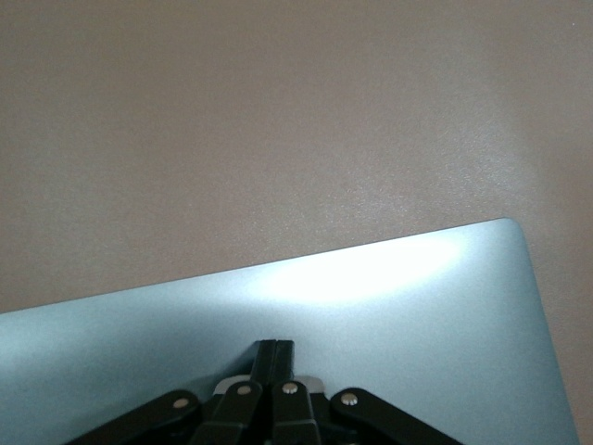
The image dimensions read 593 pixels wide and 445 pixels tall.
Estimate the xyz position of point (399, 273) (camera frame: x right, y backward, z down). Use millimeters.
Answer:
(51, -182, 24)

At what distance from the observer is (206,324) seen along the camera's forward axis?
0.533ft

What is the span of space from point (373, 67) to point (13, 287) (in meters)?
0.21

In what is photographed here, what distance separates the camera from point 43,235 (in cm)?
16.2

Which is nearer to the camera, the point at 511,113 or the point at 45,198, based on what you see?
the point at 45,198

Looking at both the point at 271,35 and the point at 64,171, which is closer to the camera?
the point at 64,171

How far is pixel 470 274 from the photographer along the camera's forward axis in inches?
7.38

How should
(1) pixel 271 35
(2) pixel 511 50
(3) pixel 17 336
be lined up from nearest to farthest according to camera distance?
(3) pixel 17 336 < (1) pixel 271 35 < (2) pixel 511 50

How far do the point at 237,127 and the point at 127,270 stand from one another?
0.287ft

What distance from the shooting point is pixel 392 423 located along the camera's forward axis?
0.10 m

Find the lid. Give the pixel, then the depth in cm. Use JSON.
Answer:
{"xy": [389, 315], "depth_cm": 17.7}

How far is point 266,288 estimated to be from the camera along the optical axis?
170 millimetres

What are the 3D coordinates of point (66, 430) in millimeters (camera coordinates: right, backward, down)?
(-96, -147, 84)

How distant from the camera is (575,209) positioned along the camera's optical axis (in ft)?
0.69

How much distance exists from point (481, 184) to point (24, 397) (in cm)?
24.2

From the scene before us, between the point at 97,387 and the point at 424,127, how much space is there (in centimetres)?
20.6

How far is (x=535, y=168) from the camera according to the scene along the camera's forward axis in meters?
0.21

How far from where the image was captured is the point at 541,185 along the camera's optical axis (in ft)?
0.68
